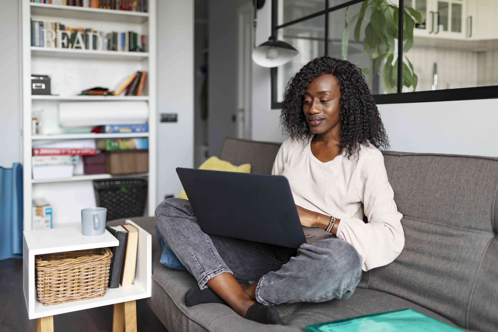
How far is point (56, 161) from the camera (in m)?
2.889
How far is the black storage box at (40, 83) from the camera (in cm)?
279.5
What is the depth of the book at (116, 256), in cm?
154.3
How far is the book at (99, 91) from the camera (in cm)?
293.8
